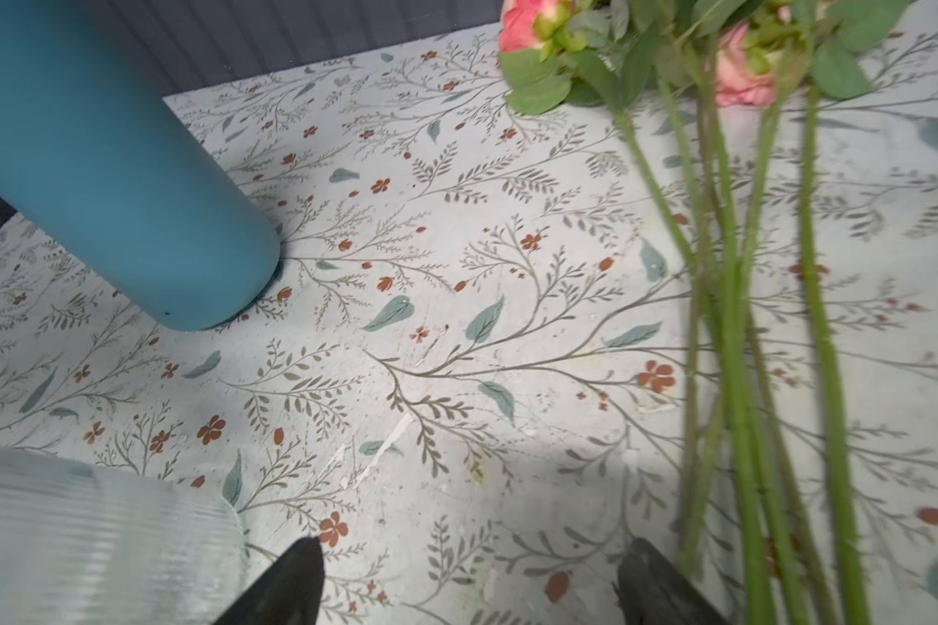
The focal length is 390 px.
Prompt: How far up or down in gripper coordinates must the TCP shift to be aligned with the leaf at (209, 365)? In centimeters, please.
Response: The gripper's vertical error to the leaf at (209, 365), expressed in its own frame, is 4.2 centimeters down.

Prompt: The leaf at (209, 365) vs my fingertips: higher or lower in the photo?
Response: In the photo, the leaf at (209, 365) appears higher than the fingertips.

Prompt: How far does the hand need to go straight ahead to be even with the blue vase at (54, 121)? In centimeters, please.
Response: I'd say 13.3 centimeters.

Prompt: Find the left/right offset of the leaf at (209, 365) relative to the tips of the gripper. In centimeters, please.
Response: Roughly 16.9 centimeters to the left.

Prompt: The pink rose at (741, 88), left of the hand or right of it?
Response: Going by the photo, right.

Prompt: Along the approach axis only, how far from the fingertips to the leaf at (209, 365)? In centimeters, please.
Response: 16.0 centimeters more.

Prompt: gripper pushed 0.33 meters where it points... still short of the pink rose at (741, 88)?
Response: nope

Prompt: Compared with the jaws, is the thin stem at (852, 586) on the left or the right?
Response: The answer is right.

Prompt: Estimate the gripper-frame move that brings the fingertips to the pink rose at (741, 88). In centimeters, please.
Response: Go 17.3 centimeters to the right, 10.9 centimeters up and 22.0 centimeters forward.

